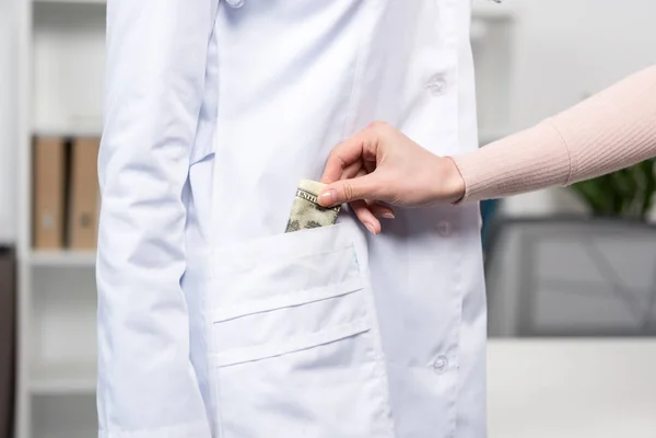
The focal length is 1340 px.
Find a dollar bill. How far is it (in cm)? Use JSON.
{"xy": [309, 208], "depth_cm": 117.1}
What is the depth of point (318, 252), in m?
1.166
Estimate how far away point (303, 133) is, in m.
1.179
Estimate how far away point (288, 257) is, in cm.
115.1
